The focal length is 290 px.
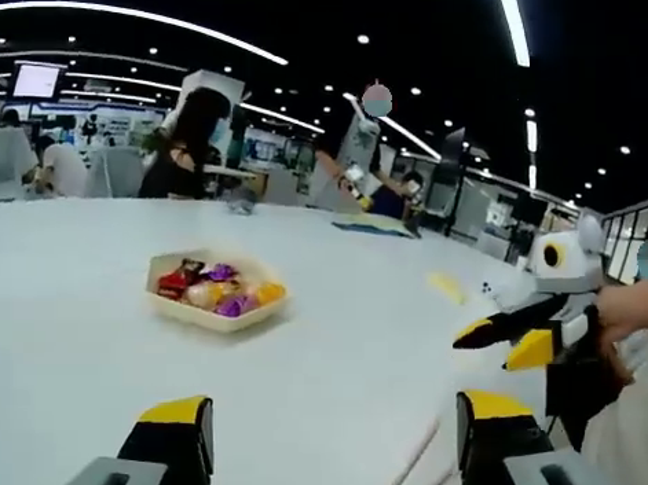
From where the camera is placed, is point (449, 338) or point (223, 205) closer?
point (449, 338)

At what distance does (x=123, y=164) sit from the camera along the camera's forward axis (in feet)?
3.594

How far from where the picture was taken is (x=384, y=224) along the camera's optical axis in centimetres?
150.8

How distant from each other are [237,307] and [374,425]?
0.209 meters

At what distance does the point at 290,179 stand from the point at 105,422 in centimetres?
499.7

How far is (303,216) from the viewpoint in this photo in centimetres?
121.6

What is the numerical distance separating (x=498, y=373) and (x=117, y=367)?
0.487m

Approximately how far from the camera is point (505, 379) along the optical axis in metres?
0.330

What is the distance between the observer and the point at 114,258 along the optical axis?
1.335 ft

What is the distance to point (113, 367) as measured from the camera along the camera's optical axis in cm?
20.2

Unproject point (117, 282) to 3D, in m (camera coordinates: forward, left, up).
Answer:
(0.343, 0.300, -0.052)

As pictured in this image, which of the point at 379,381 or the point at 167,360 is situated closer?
the point at 167,360

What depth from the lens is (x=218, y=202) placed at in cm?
108.9

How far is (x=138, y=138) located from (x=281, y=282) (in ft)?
20.233

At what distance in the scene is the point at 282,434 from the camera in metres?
0.197

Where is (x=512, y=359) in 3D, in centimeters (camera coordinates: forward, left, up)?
(18.7, -15.3, -9.2)

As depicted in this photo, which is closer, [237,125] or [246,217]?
[246,217]
